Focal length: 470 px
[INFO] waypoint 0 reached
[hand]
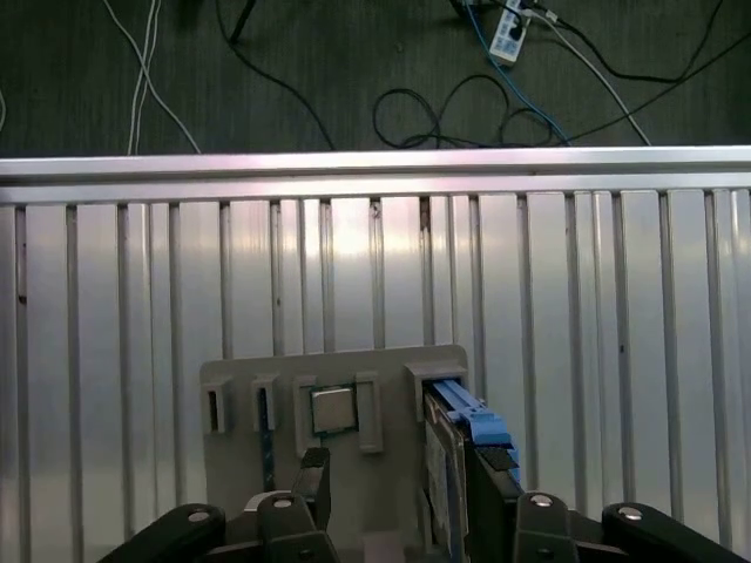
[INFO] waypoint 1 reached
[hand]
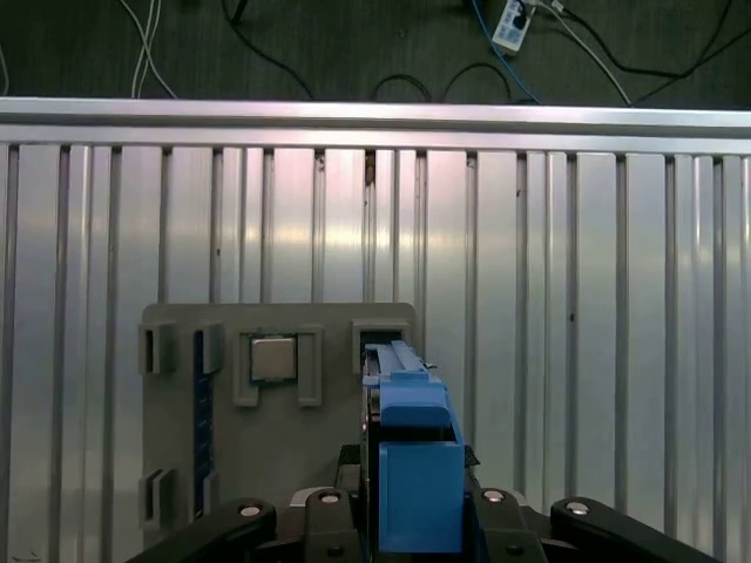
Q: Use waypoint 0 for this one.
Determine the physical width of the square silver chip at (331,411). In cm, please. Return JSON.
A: {"estimate_cm": 3.2}
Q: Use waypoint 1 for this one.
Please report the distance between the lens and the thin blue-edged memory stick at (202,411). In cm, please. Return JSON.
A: {"estimate_cm": 33.4}
